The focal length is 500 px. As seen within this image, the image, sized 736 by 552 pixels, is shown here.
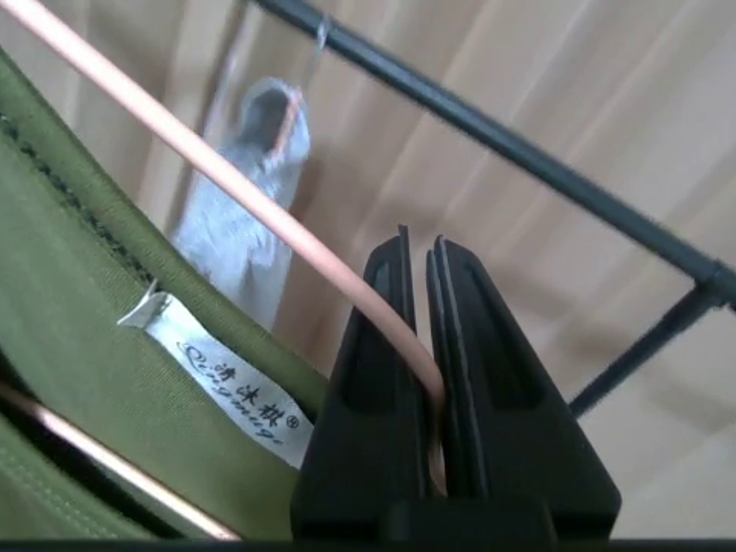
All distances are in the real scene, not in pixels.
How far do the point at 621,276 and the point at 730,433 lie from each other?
0.355 metres

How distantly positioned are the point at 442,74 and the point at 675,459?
73.8cm

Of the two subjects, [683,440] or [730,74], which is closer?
[730,74]

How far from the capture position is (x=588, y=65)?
1.704 feet

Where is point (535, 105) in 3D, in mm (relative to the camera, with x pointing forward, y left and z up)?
(557, -189, 192)

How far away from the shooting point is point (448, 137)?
61.0 cm

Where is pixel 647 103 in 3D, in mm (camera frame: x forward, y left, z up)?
(526, -300, 185)

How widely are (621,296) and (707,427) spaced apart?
11.66 inches

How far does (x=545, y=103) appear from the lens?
553 millimetres

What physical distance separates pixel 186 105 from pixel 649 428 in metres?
0.865

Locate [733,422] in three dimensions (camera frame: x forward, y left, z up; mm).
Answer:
(753, -567, -227)

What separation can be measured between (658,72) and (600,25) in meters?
0.080

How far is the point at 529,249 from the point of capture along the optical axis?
66.7 centimetres

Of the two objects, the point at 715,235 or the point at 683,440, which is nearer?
the point at 715,235

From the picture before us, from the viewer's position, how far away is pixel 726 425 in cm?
76.0

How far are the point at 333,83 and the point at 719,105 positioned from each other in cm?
42.2

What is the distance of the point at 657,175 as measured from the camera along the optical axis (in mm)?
566

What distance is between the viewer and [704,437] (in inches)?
30.80

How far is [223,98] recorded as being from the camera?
67.0 centimetres

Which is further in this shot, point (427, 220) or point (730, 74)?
point (427, 220)

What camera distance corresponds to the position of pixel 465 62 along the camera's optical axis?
54.9cm
